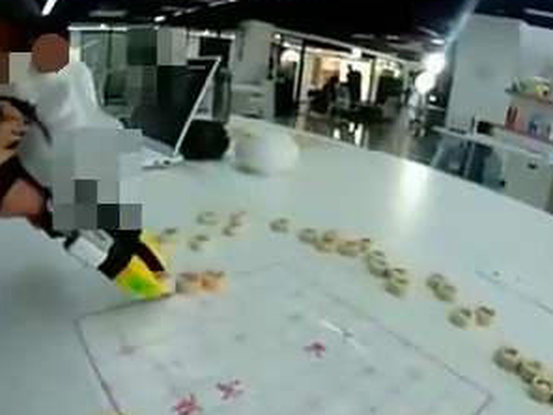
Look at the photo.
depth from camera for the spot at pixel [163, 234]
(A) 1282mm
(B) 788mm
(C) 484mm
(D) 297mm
C
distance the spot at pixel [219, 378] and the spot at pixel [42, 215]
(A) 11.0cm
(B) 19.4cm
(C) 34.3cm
B
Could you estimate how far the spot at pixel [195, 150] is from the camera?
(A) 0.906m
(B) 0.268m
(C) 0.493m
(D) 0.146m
A
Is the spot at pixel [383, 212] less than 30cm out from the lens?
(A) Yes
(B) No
B
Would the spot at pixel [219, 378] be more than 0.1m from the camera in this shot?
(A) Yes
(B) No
A
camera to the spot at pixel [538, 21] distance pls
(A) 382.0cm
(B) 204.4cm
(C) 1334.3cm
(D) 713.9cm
A
